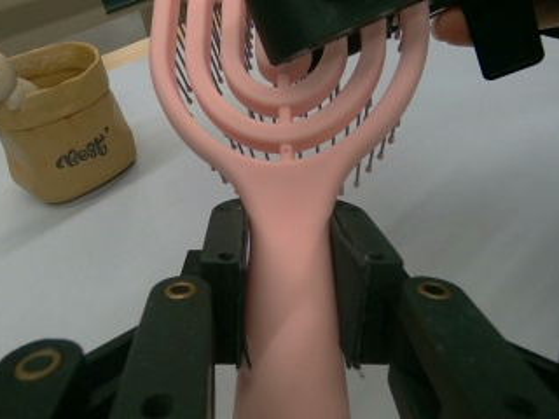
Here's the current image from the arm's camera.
distance camera to pixel <318, 364>:
79 mm
distance camera to pixel <446, 267>:
202 mm
distance camera to pixel <552, 254>:
205 mm
distance camera to pixel <413, 102>:
309 mm
distance camera to pixel <81, 30>:
1256 mm
distance camera to pixel <173, 51>:
84 mm
camera depth of pixel <545, 157>:
256 mm
estimated 3D distance, pixel <552, 254> to pixel <81, 30>:
1491 mm
